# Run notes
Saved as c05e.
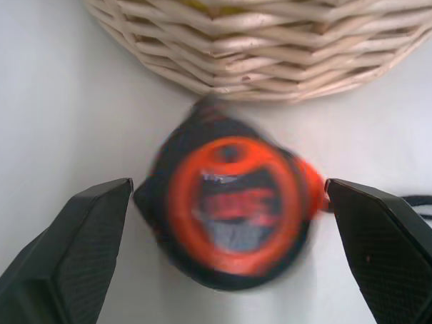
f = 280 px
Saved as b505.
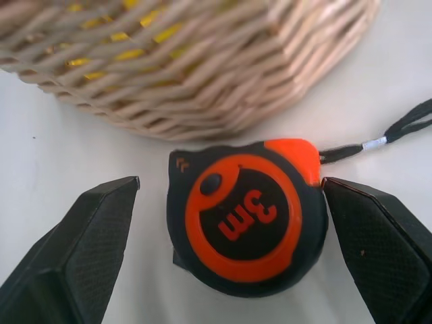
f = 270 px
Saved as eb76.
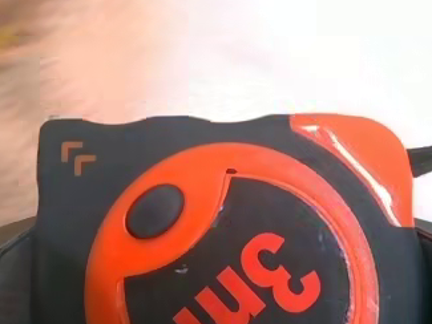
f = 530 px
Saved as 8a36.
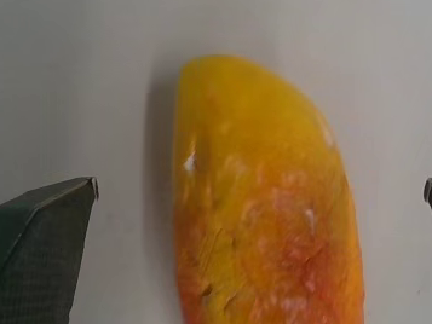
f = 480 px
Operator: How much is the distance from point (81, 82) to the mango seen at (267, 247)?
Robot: About 8.1 centimeters.
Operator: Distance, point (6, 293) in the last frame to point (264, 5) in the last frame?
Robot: About 13.8 centimeters.
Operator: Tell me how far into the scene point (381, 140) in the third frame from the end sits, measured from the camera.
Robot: About 10.6 centimeters.
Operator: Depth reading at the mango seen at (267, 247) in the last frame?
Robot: About 11.3 centimeters.
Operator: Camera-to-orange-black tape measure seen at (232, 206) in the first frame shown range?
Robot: About 7.7 centimeters.
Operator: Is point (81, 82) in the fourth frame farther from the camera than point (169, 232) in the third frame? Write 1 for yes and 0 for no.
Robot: 1
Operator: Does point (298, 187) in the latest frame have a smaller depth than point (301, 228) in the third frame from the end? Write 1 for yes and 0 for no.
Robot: 0
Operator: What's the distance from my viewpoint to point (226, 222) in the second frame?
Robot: About 9.4 centimeters.
